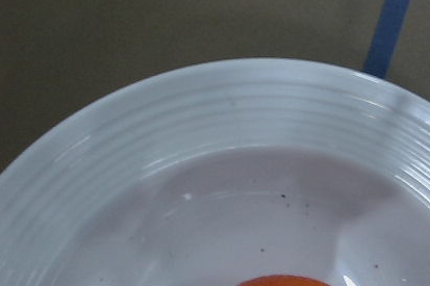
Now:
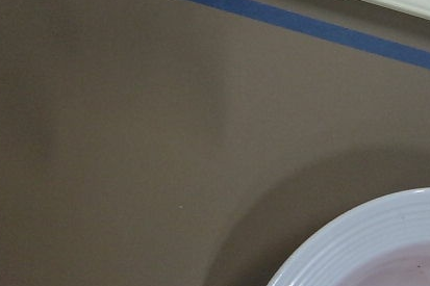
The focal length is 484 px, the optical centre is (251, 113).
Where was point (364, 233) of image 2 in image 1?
[171, 126]
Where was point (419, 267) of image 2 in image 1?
[281, 197]
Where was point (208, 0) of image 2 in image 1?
out of view
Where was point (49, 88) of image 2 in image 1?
out of view
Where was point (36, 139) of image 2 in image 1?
out of view
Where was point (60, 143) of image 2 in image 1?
out of view
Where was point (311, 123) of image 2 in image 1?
out of view
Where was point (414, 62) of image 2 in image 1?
out of view
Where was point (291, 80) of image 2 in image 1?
out of view
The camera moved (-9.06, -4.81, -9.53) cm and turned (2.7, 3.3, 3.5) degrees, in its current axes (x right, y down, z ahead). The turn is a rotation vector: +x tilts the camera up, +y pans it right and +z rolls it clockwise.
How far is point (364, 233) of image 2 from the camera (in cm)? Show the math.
Match in image 1: (171, 126)
Lens distortion: small
Without the rotation = (171, 126) rotated by (-2.7, -3.3, -3.5) degrees = (143, 155)
Parallax in x = 143 - 364 = -221 px
Pixels from centre = 143 - 251 = -108 px
Depth = (focal length × move right - pixels from centre × move ahead) / parallax = (484 × (-9.06) - (-108) × (-9.53)) / (-221) = (-4385.04 - 1029.24) / (-221) = -5414.28 / (-221) = 24.5 cm
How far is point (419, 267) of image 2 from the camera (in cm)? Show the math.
Match in image 1: (281, 197)
Lens distortion: small
Without the rotation = (281, 197) rotated by (-2.7, -3.3, -3.5) degrees = (259, 219)
Parallax in x = 259 - 419 = -160 px
Pixels from centre = 259 - 251 = 8 px
Depth = (focal length × move right - pixels from centre × move ahead) / parallax = (484 × (-9.06) - 8 × (-9.53)) / (-160) = (-4385.04 - (-76.24)) / (-160) = -4308.8 / (-160) = 26.9 cm
